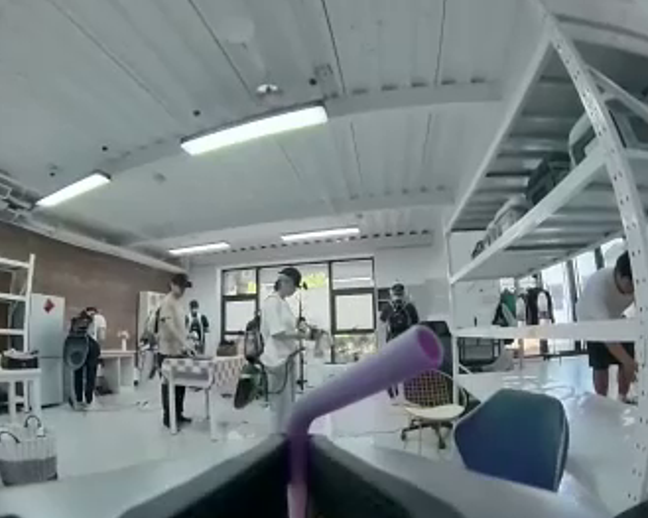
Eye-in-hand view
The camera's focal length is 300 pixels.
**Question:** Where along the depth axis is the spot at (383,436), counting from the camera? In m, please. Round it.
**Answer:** 2.64

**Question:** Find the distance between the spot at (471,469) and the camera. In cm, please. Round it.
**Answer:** 87

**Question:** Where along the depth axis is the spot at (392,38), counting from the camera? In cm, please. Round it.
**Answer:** 182

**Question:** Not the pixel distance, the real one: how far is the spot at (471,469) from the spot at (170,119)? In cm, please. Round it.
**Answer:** 316

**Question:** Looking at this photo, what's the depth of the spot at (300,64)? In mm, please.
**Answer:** 2008

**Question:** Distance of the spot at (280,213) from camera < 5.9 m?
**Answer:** yes

